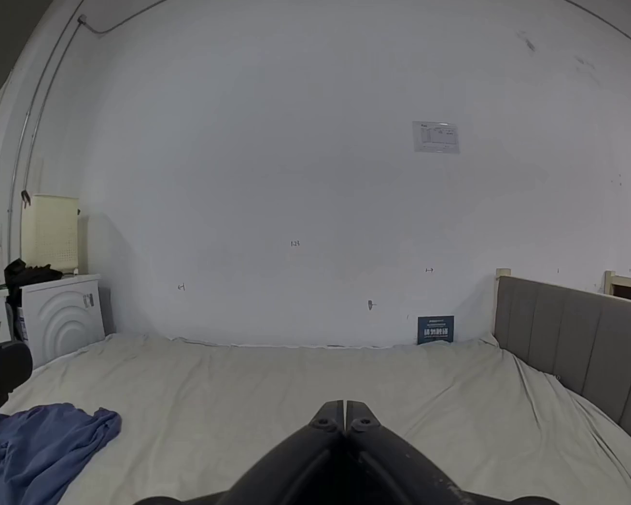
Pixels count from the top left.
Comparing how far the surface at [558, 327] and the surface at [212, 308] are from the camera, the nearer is the surface at [558, 327].
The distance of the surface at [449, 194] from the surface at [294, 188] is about 0.71 m.
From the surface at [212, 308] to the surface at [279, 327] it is 0.36 m.
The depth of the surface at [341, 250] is 1.22 m.
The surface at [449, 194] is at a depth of 1.14 m.
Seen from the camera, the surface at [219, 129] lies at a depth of 1.32 m.
